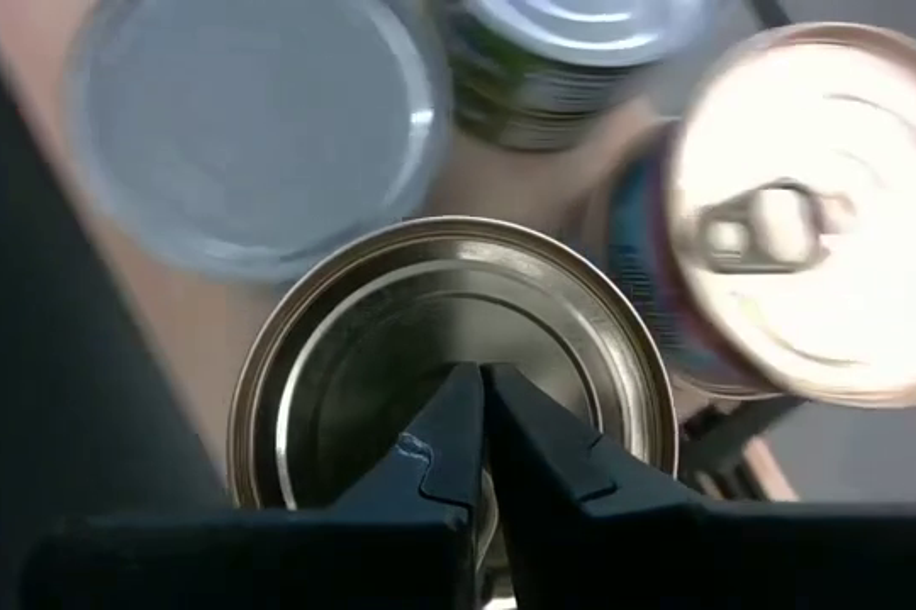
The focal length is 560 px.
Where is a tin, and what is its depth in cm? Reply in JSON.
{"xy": [455, 288], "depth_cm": 11.3}
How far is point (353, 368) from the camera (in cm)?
11.3
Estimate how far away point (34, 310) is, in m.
0.187
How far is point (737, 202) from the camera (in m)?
0.110
